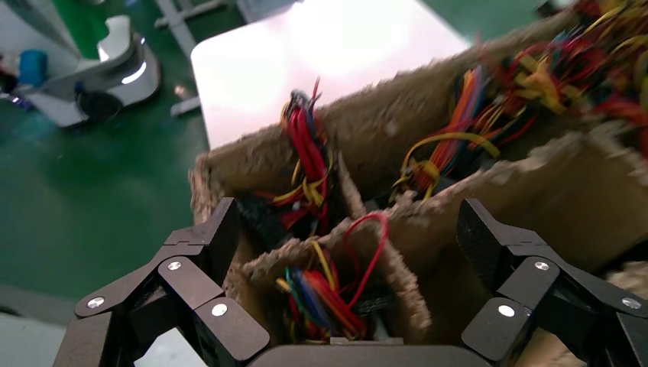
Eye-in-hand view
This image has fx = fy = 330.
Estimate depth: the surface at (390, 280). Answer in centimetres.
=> About 21.1 cm.
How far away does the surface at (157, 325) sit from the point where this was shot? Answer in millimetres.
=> About 95 mm.
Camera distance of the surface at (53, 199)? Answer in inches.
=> About 66.2 in.
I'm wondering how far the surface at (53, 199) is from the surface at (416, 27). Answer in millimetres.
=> About 1900 mm.
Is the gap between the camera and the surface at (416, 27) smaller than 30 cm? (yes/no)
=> No.
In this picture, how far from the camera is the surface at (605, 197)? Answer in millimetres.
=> About 248 mm.
